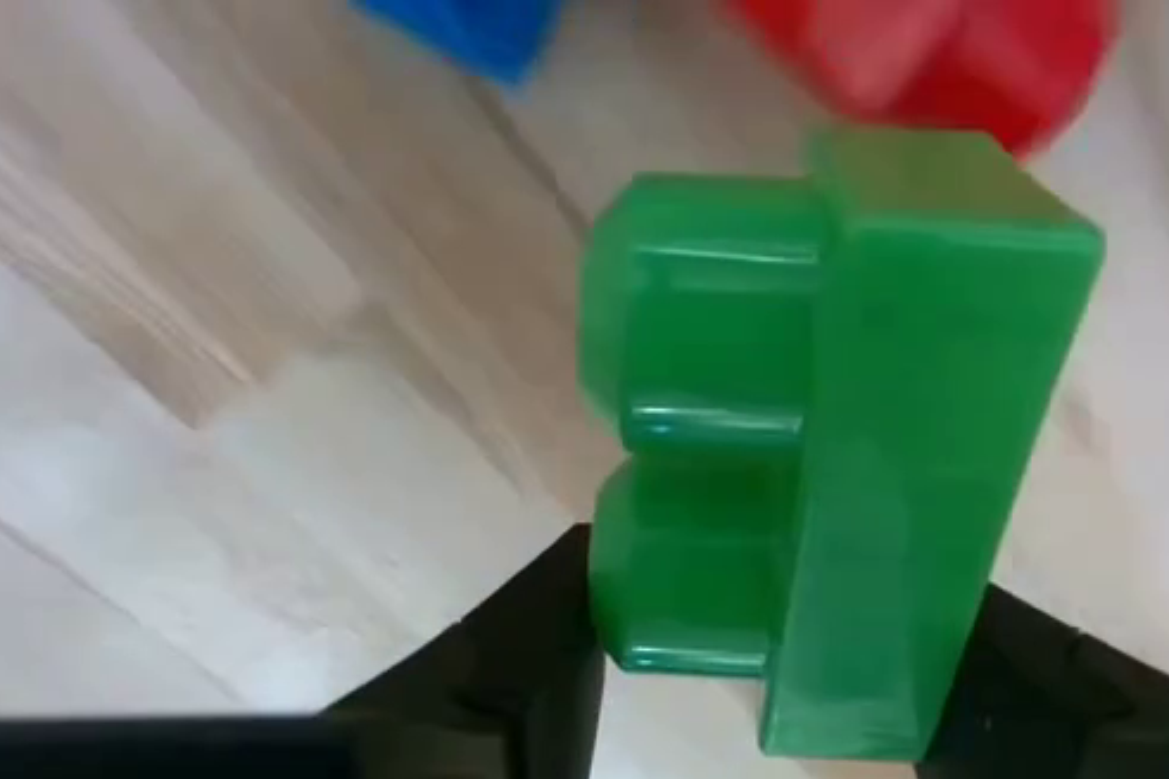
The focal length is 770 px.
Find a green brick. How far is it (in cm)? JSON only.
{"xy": [837, 428], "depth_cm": 6.2}
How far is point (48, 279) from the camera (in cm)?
12.1
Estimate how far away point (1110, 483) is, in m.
0.14
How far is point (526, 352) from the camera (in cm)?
12.8
